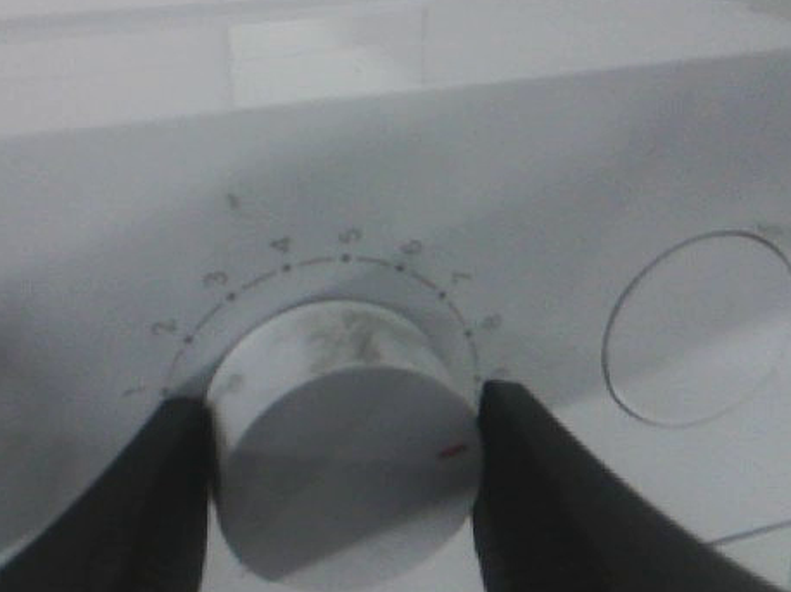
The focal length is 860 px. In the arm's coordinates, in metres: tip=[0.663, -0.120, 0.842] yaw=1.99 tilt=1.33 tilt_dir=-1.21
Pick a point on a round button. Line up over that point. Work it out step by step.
Round button: at (702, 325)
Spot straight below the gripper: (569, 426)
Offset right in the picture: about -0.003 m
Offset up in the picture: about 0.012 m
Picture right, in the arm's axes = (cos(yaw), sin(yaw)) = (cos(1.99), sin(1.99)) = (-0.407, 0.913)
Picture up, in the arm's axes = (-sin(yaw), cos(yaw)) = (-0.913, -0.407)
Move = offset right * picture right + offset up * picture up = -0.003 * (-0.407, 0.913) + 0.012 * (-0.913, -0.407) = (-0.010, -0.008) m
Goal = tip + move = (0.663, -0.120) + (-0.010, -0.008) = (0.653, -0.128) m
Length of the move = sqrt((-0.010)^2 + (-0.008)^2) = 0.013 m
Lined up to begin with (within 0.02 m)? 0.013 < 0.02, so yes
